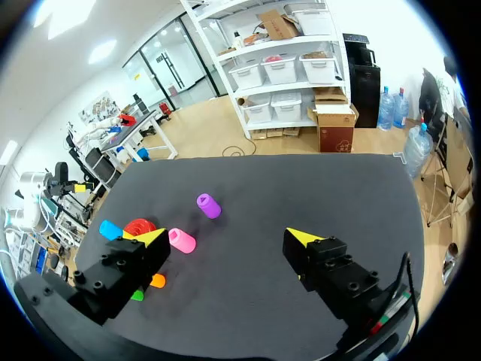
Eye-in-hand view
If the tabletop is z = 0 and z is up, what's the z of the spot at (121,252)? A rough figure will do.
24 cm

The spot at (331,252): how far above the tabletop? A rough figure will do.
20 cm

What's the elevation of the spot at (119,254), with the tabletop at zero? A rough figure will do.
24 cm

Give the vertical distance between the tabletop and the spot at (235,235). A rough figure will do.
0 cm

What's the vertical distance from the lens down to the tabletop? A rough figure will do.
28 cm

